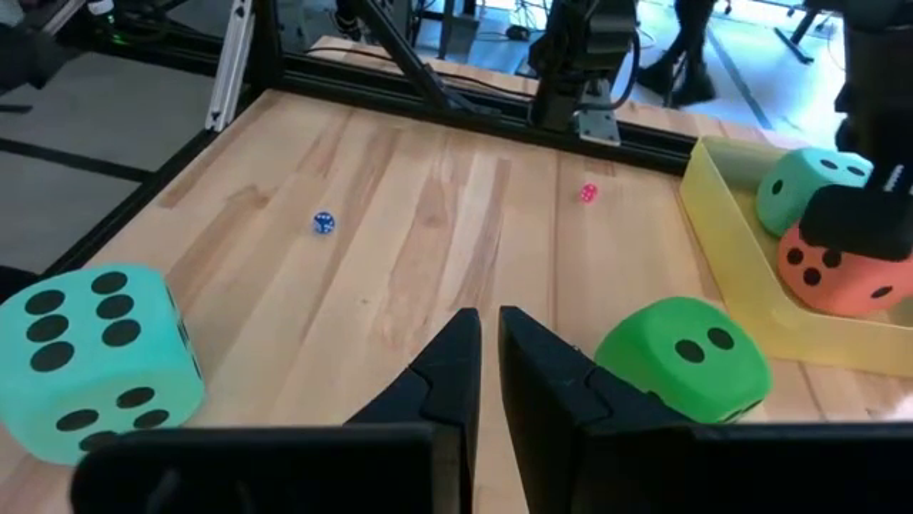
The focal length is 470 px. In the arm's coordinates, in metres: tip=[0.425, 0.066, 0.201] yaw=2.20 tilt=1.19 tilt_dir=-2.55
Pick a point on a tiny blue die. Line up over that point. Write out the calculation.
Tiny blue die: pixel (324, 223)
Going straight down, the gripper lands: below the picture
Error right in the picture ≈ -0.109 m
Error up in the picture ≈ 0.256 m
Picture right, in the arm's axes = (cos(yaw), sin(yaw)) = (cos(2.20), sin(2.20)) = (-0.589, 0.808)
Picture up, in the arm's axes = (-sin(yaw), cos(yaw)) = (-0.808, -0.589)
Move = error right × picture right + error up × picture up = -0.109 × (-0.589, 0.808) + 0.256 × (-0.808, -0.589) = (-0.143, -0.239) m
New position = tip + move = (0.425, 0.066) + (-0.143, -0.239) = (0.282, -0.173) m
Distance to move = √((-0.143)² + (-0.239)²) = 0.279 m
Lined up before the move (within 0.02 m)? 0.279 ≥ 0.02, so no
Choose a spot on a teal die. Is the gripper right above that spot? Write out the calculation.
Teal die: pixel (100, 370)
Going straight down, the gripper lands: below the picture
Error right in the picture ≈ -0.171 m
Error up in the picture ≈ 0.058 m
Picture right, in the arm's axes = (cos(yaw), sin(yaw)) = (cos(2.20), sin(2.20)) = (-0.589, 0.808)
Picture up, in the arm's axes = (-sin(yaw), cos(yaw)) = (-0.808, -0.589)
Move = error right × picture right + error up × picture up = -0.171 × (-0.589, 0.808) + 0.058 × (-0.808, -0.589) = (0.054, -0.172) m
New position = tip + move = (0.425, 0.066) + (0.054, -0.172) = (0.479, -0.106) m
Distance to move = √(0.054² + (-0.172)²) = 0.180 m
Lined up (within 0.02 m)? 0.180 ≥ 0.02, so no
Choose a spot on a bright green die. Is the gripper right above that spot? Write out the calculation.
Bright green die: pixel (676, 350)
Going straight down, the gripper lands: below the picture
Error right in the picture ≈ 0.138 m
Error up in the picture ≈ 0.099 m
Picture right, in the arm's axes = (cos(yaw), sin(yaw)) = (cos(2.20), sin(2.20)) = (-0.589, 0.808)
Picture up, in the arm's axes = (-sin(yaw), cos(yaw)) = (-0.808, -0.589)
Move = error right × picture right + error up × picture up = 0.138 × (-0.589, 0.808) + 0.099 × (-0.808, -0.589) = (-0.161, 0.053) m
New position = tip + move = (0.425, 0.066) + (-0.161, 0.053) = (0.264, 0.119) m
Distance to move = √((-0.161)² + 0.053²) = 0.169 m
Lined up (within 0.02 m)? 0.169 ≥ 0.02, so no
